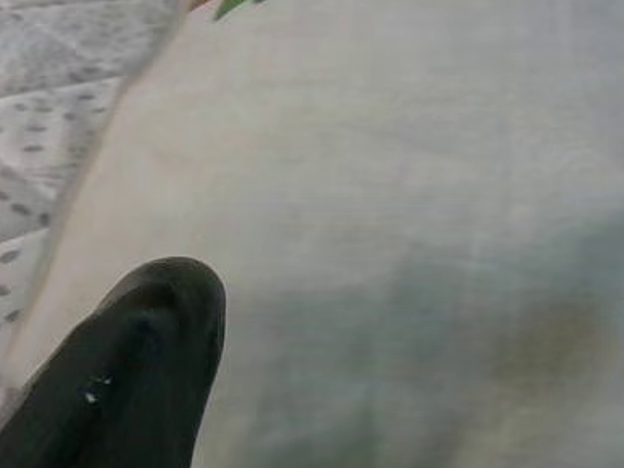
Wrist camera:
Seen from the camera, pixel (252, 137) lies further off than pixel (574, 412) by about 3 cm.
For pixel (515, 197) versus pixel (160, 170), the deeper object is pixel (160, 170).
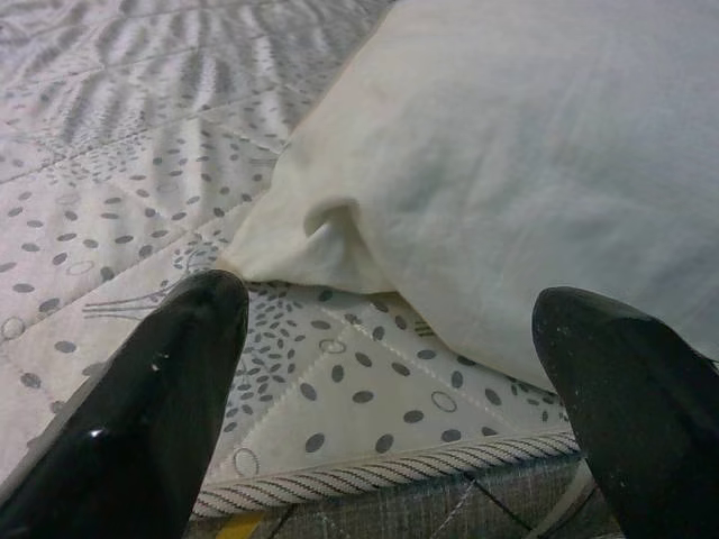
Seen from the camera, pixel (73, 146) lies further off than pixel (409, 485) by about 12 cm.
